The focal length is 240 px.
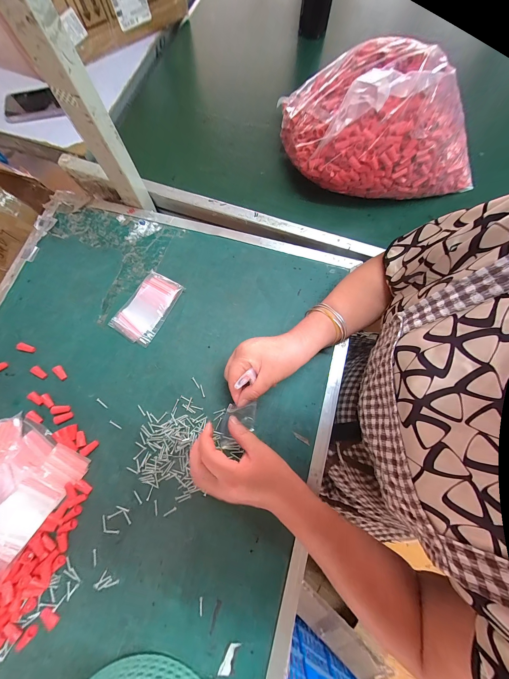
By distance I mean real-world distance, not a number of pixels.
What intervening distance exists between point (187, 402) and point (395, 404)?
0.906 feet

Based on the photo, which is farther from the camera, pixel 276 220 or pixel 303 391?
pixel 276 220

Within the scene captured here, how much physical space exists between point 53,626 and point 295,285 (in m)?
0.57

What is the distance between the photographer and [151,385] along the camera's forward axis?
0.38 metres

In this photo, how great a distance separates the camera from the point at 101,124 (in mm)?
322

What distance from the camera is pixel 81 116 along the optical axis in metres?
0.31

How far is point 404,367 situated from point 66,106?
1.661 feet

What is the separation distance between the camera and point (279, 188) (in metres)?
0.47

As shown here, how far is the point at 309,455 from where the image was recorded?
350mm

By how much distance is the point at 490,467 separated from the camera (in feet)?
0.59

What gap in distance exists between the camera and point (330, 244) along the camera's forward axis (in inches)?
16.92

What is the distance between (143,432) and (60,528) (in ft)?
0.51

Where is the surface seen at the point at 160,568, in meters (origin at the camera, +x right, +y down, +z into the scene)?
(-0.127, 0.307, 0.323)

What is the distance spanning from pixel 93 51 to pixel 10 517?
2.872 feet

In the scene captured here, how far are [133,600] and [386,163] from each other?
713mm

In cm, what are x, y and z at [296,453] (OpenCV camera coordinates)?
(6.1, 16.6, 35.1)

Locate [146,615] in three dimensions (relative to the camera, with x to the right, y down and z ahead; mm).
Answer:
(-139, 355, 310)

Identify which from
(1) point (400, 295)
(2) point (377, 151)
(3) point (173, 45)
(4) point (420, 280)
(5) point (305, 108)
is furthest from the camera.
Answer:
(3) point (173, 45)

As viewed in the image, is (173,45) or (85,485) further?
(173,45)

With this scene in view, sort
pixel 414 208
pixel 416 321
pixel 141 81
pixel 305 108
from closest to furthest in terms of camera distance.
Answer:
pixel 416 321, pixel 305 108, pixel 414 208, pixel 141 81

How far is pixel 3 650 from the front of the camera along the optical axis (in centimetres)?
29.9

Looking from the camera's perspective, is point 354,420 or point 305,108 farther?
point 305,108

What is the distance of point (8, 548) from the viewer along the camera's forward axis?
0.30 metres
